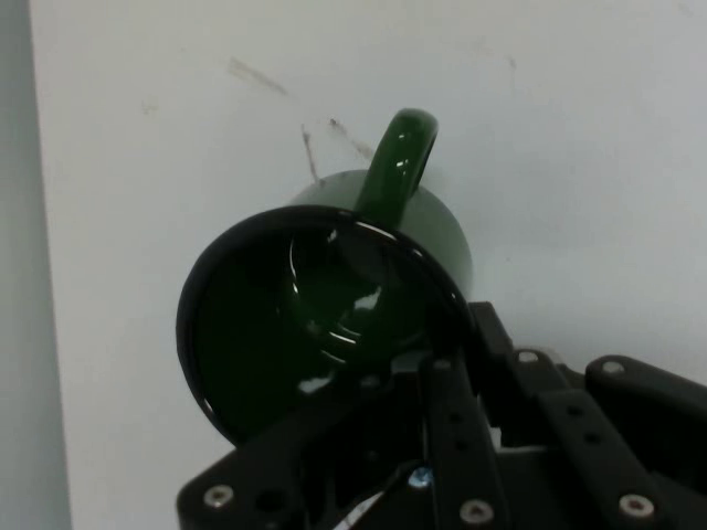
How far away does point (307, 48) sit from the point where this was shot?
29.3 cm.
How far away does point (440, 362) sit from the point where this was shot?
14.9 cm.
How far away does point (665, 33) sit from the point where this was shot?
24.3 cm.
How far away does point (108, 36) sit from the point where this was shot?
33.4 cm.
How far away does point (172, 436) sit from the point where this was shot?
33.2 cm.
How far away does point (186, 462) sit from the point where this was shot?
32.9 cm.
